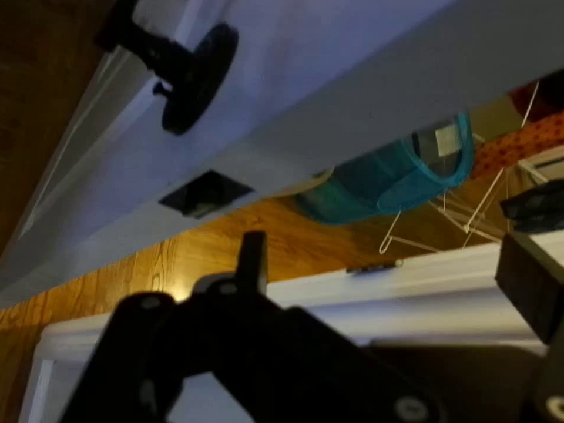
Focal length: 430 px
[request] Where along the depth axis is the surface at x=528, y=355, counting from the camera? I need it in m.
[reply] It's 0.091 meters away.
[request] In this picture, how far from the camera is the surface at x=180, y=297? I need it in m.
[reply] Roughly 1.169 meters from the viewpoint.
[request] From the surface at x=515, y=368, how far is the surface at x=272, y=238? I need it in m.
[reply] I get 1.336 meters.
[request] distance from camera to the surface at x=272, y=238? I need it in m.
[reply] 1.419 meters, roughly.
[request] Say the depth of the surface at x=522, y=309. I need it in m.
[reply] Around 0.140 meters.
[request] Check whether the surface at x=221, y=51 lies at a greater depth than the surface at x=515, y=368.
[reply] Yes.
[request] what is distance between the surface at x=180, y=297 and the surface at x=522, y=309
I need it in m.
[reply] It's about 1.105 meters.
